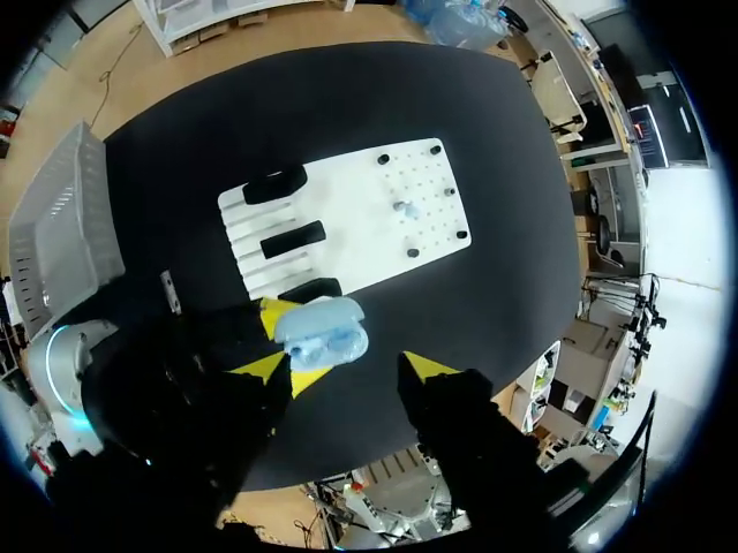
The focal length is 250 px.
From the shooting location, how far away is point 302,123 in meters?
0.25

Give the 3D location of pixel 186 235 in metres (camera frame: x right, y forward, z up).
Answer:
(-0.198, 0.237, 0.039)

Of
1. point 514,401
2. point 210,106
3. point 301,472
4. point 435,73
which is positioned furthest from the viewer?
point 514,401

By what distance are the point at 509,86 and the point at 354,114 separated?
0.38 m

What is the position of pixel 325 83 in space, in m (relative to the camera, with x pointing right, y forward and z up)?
(-0.038, 0.253, 0.246)

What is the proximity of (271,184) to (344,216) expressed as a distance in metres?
0.09

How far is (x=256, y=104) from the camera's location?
0.24 m

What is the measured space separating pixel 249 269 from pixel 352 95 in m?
0.26

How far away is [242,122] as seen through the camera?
0.24 metres

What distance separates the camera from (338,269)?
27.7cm

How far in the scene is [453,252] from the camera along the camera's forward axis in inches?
12.51

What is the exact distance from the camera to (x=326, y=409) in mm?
302

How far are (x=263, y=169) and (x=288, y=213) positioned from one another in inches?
2.47

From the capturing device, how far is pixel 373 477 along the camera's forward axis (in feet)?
1.56

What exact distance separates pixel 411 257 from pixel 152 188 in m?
0.34

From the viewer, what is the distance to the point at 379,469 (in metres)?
0.48

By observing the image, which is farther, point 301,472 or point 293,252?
point 301,472

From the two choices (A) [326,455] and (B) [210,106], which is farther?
(A) [326,455]

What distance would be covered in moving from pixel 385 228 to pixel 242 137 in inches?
8.19

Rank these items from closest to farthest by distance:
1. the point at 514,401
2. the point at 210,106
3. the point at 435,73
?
the point at 210,106 → the point at 435,73 → the point at 514,401

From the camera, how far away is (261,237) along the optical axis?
0.25 metres

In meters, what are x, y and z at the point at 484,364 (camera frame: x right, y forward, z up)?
(0.229, 0.361, -0.168)

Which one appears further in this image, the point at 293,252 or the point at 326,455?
the point at 326,455
